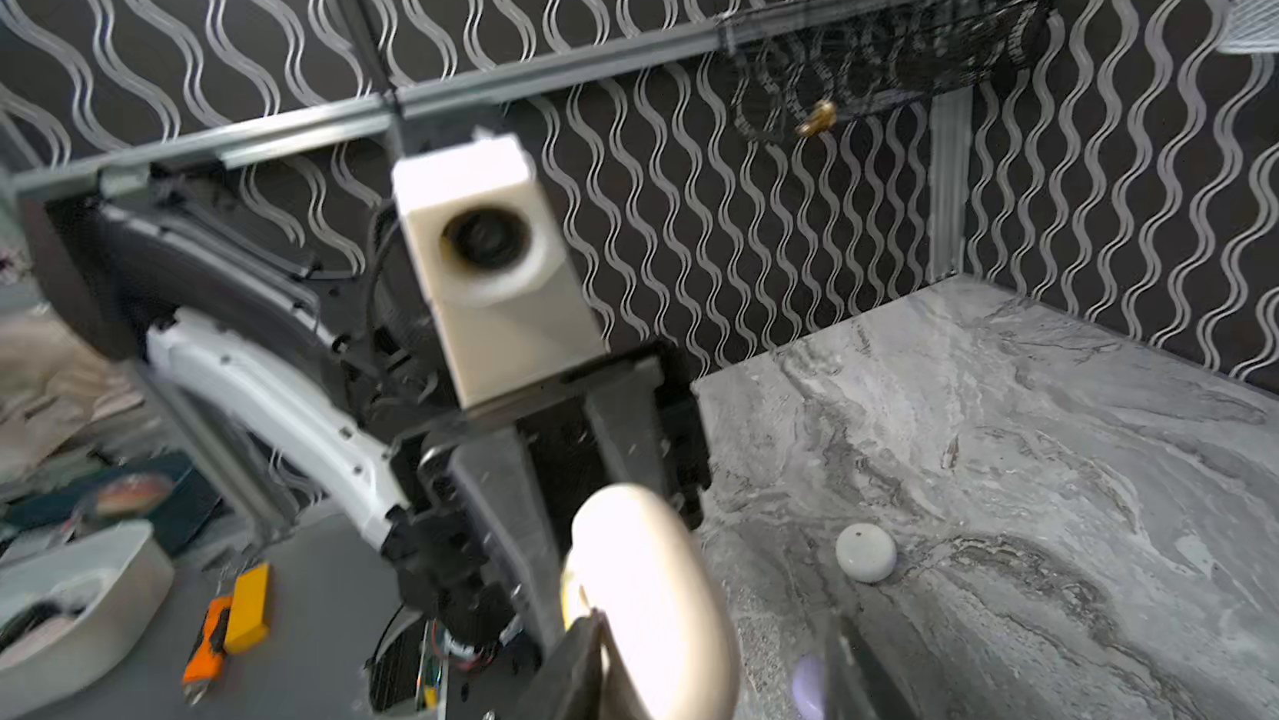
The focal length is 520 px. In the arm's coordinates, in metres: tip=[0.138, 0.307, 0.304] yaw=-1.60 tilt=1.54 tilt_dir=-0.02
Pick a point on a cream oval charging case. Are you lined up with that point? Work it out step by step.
Cream oval charging case: at (632, 571)
Spot straight below the gripper: (705, 646)
Error right in the picture: about -0.011 m
Error up in the picture: about 0.009 m
Picture right, in the arm's axes = (cos(yaw), sin(yaw)) = (cos(-1.60), sin(-1.60)) = (-0.029, -1.000)
Picture up, in the arm's axes = (-sin(yaw), cos(yaw)) = (1.000, -0.029)
Move = error right * picture right + error up * picture up = -0.011 * (-0.029, -1.000) + 0.009 * (1.000, -0.029) = (0.009, 0.011) m
Target = tip + move = (0.138, 0.307) + (0.009, 0.011) = (0.147, 0.318) m
Distance to move = sqrt(0.009^2 + 0.011^2) = 0.014 m
Lined up (within 0.02 m)? 0.014 < 0.02, so yes
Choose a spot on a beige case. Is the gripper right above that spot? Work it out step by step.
Beige case: at (515, 321)
Spot straight below the gripper: (705, 646)
Error right in the picture: about -0.052 m
Error up in the picture: about 0.083 m
Picture right, in the arm's axes = (cos(yaw), sin(yaw)) = (cos(-1.60), sin(-1.60)) = (-0.029, -1.000)
Picture up, in the arm's axes = (-sin(yaw), cos(yaw)) = (1.000, -0.029)
Move = error right * picture right + error up * picture up = -0.052 * (-0.029, -1.000) + 0.083 * (1.000, -0.029) = (0.085, 0.050) m
Target = tip + move = (0.138, 0.307) + (0.085, 0.050) = (0.223, 0.357) m
Distance to move = sqrt(0.085^2 + 0.050^2) = 0.099 m
Lined up (within 0.02 m)? 0.099 >= 0.02, so no
